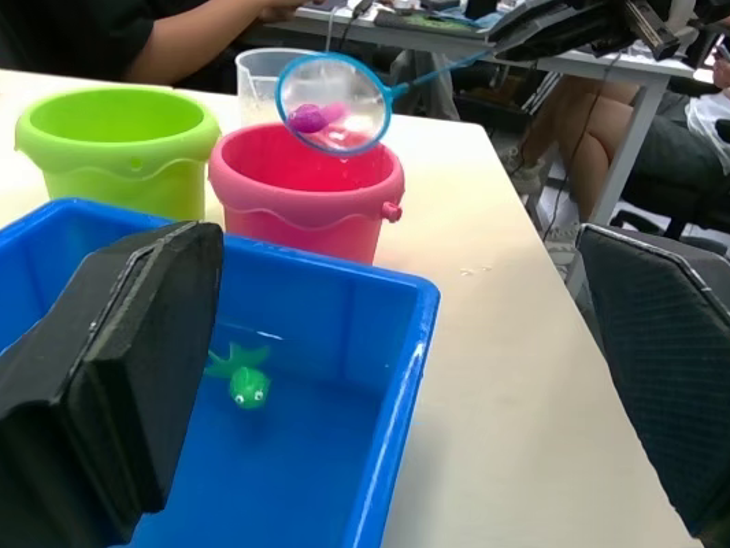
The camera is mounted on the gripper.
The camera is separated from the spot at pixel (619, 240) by 9 cm.
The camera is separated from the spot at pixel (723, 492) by 6 cm.
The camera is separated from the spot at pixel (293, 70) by 32 cm.
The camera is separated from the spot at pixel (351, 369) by 26 cm.
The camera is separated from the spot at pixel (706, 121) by 136 cm.
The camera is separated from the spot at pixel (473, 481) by 24 cm.
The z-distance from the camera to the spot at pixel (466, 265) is 41 cm.
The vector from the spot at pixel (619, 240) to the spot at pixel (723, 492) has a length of 4 cm.
